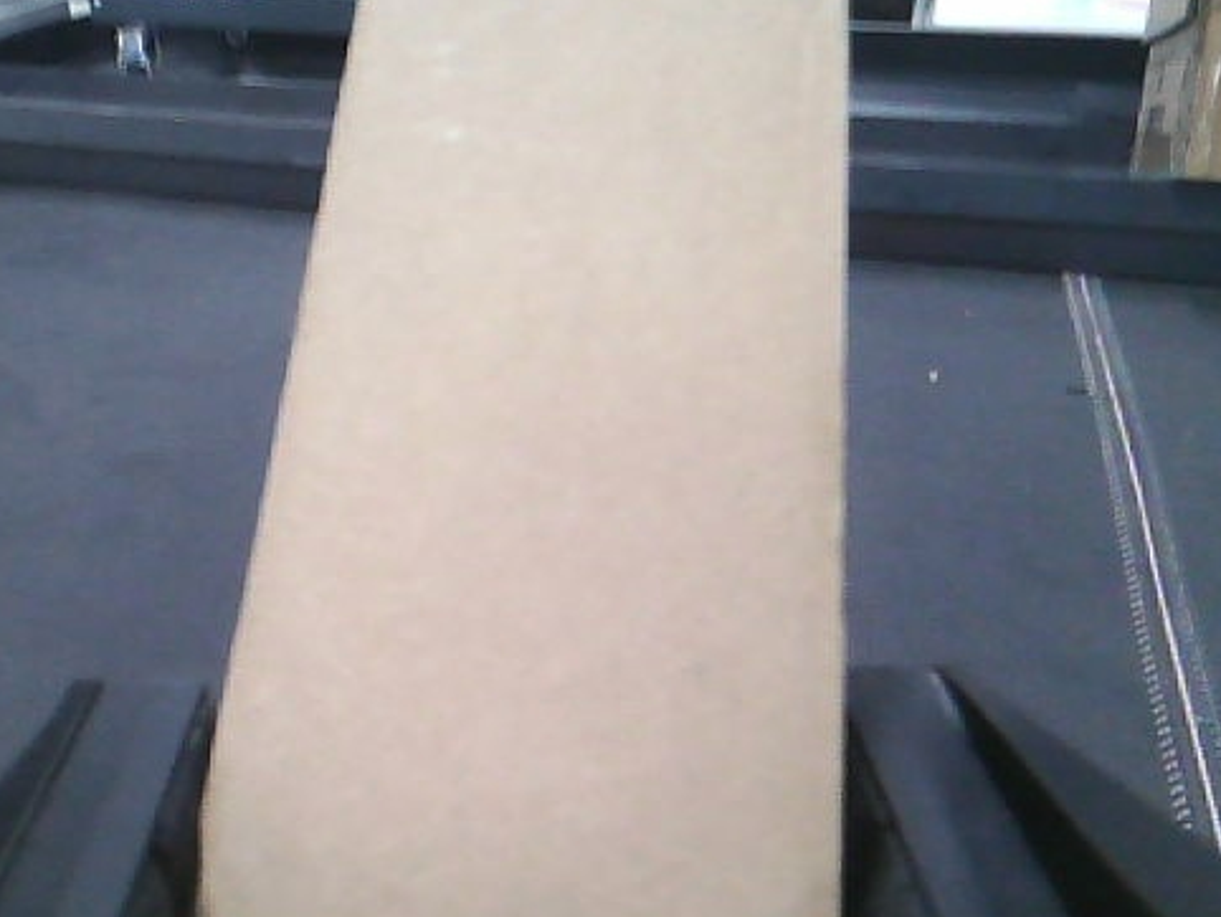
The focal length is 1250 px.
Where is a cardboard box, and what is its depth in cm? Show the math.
Position in the image: (563, 431)
Endpoints: (272, 454), (842, 457)
Apparent size = √((842 - 272)² + (457 - 454)²) = 570 px
Physical size ≈ 4.2 cm
Distance = focal length · physical size / apparent size = 1250 · 4.2 / 570 = 9.2 cm
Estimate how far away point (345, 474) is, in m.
0.09
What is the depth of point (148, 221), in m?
1.16
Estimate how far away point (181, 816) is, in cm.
8.8
